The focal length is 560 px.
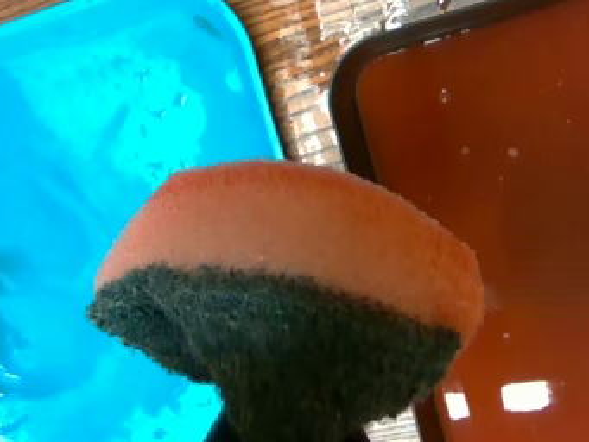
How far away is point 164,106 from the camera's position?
11.20 inches

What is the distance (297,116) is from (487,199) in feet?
0.328

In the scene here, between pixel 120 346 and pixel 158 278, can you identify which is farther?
pixel 120 346

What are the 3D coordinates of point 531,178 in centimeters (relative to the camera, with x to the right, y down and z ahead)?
(11.1, -2.0, 26.3)

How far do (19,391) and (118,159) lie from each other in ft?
0.566

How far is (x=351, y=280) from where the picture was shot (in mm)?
66

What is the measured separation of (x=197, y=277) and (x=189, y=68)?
229mm

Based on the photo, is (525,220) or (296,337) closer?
(296,337)

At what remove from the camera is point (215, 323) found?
68 mm

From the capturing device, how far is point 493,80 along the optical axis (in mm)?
253

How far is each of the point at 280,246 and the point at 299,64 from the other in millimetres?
218

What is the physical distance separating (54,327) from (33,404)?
6.1 cm

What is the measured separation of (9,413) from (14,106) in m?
0.201

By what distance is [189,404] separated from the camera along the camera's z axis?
0.335 m

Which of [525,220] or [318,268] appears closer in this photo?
[318,268]

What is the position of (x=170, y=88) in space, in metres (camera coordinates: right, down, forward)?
(-0.063, -0.067, 0.281)

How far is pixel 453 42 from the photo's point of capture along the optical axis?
251 millimetres

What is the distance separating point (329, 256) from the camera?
6.6 centimetres

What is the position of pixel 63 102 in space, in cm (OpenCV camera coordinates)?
(-12.4, -6.3, 29.4)

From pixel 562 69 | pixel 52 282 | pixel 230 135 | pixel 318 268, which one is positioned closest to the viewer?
pixel 318 268

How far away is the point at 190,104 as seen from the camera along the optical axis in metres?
0.282

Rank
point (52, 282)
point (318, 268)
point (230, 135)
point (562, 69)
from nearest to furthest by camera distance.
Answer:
point (318, 268)
point (562, 69)
point (230, 135)
point (52, 282)

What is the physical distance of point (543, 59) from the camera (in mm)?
246
